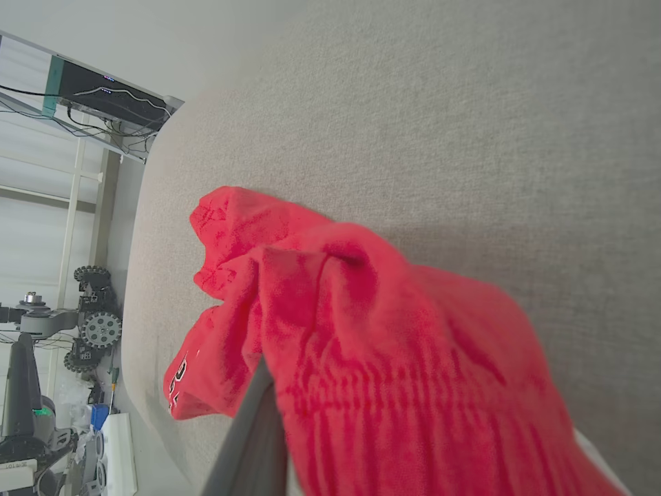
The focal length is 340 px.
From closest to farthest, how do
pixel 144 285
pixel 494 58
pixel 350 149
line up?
pixel 494 58
pixel 350 149
pixel 144 285

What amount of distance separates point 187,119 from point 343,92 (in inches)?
12.27

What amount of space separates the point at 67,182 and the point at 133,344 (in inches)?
85.78

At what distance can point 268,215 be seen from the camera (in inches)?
8.11

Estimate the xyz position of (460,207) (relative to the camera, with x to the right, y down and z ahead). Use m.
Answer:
(0.054, -0.017, 0.149)

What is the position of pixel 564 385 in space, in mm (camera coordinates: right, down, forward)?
(77, 45, 111)

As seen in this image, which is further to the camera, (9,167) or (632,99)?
(9,167)

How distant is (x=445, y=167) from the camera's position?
6.21 inches

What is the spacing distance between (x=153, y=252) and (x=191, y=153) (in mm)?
148

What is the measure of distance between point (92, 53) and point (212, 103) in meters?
0.66

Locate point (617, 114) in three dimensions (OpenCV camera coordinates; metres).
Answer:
(0.094, -0.044, 0.119)

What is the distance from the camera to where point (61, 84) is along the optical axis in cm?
122.3

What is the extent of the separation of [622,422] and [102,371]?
7.644 ft

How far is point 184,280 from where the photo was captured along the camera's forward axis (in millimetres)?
345

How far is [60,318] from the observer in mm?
1663

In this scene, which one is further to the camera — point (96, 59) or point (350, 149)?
point (96, 59)

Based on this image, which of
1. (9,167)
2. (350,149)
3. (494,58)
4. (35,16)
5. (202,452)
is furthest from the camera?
(9,167)

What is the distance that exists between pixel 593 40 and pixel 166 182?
459 millimetres

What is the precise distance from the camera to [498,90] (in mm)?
149

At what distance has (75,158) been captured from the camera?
2.07 m

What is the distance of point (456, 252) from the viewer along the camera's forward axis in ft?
0.48

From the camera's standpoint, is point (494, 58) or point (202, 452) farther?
point (202, 452)

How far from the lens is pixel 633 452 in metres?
0.10
